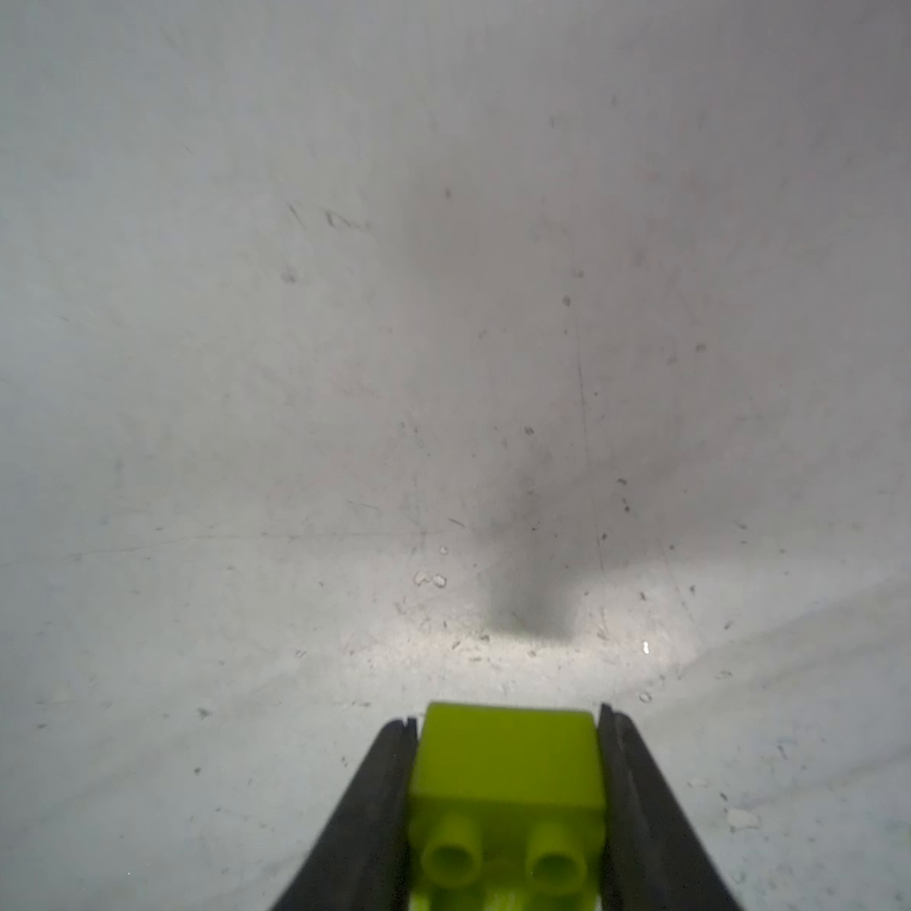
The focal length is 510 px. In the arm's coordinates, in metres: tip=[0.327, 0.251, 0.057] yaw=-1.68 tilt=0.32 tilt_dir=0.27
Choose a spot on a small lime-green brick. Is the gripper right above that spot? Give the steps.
Small lime-green brick: pixel (506, 765)
Spot straight below the gripper: (508, 747)
Offset right in the image: about 0.001 m
Offset up in the image: about 0.007 m, ignoring height (the point only appears below the landing spot because of the viewpoint)
Image right, in the arm's axes = (cos(yaw), sin(yaw)) = (cos(-1.68), sin(-1.68)) = (-0.109, -0.994)
Image up, in the arm's axes = (-sin(yaw), cos(yaw)) = (0.994, -0.109)
Move = offset right * image right + offset up * image up = 0.001 * (-0.109, -0.994) + 0.007 * (0.994, -0.109) = (0.007, -0.002) m
Target = tip + move = (0.327, 0.251) + (0.007, -0.002) = (0.334, 0.249) m
Distance to move = sqrt(0.007^2 + (-0.002)^2) = 0.007 m
Lined up (within 0.02 m)? 0.007 < 0.02, so yes
